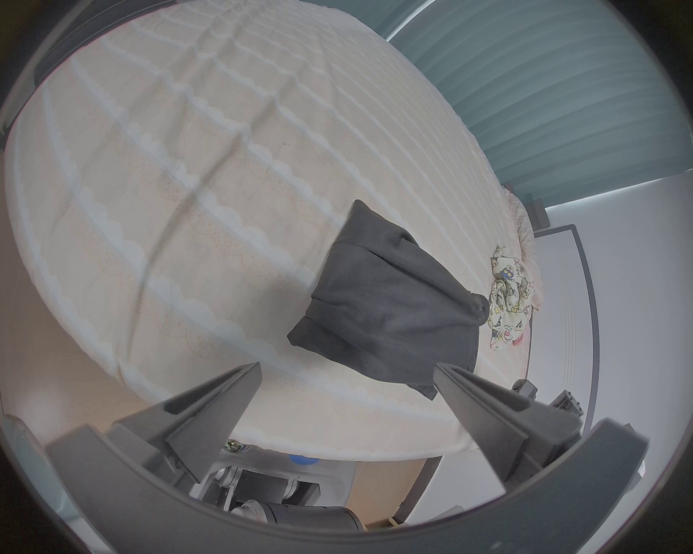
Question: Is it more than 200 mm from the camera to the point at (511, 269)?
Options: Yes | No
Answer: Yes

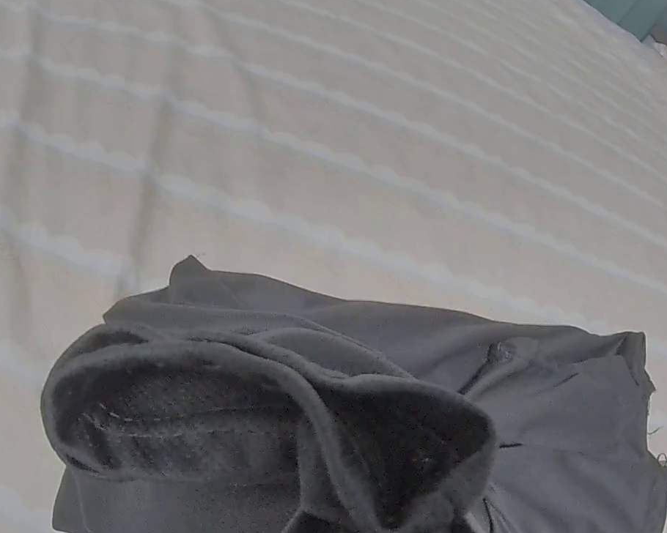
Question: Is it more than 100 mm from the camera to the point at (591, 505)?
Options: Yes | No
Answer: Yes

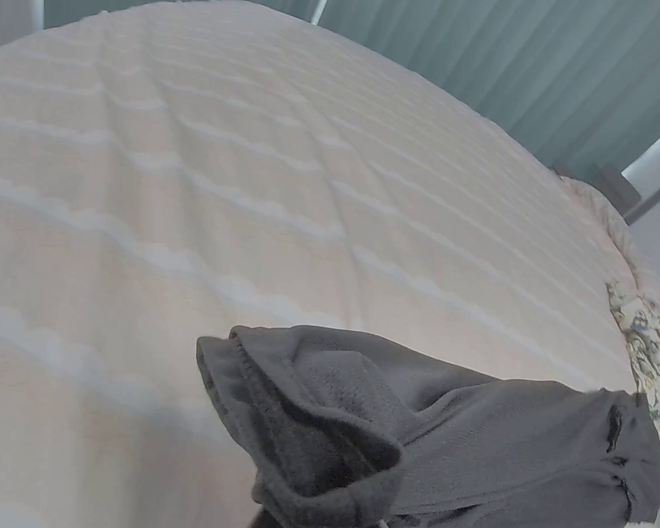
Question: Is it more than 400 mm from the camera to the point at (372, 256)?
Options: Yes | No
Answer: No

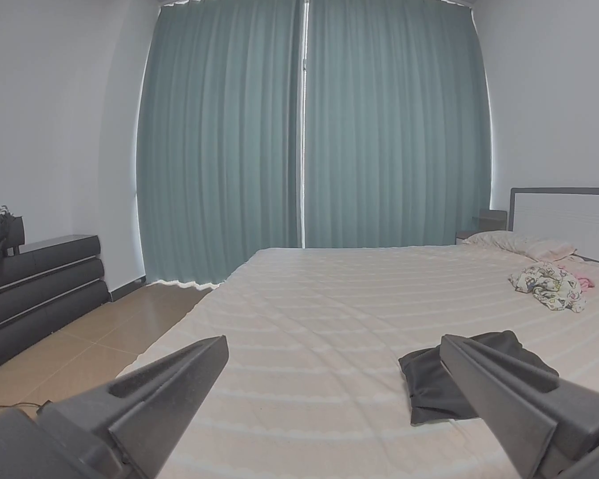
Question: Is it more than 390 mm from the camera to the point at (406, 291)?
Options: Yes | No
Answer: Yes

